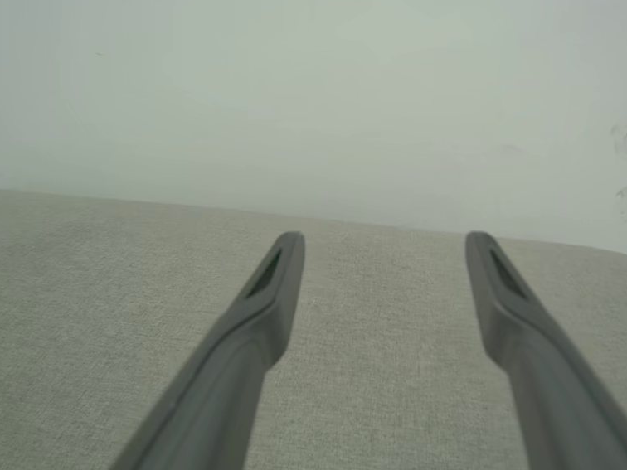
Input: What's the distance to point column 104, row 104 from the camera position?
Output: About 0.706 metres.
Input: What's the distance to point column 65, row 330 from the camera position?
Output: About 0.341 metres.
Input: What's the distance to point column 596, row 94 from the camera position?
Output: About 0.509 metres.
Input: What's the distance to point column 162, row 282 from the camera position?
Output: About 0.392 metres.
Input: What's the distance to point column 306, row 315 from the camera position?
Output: About 0.347 metres.
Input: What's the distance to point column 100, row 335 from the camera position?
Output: About 0.336 metres.
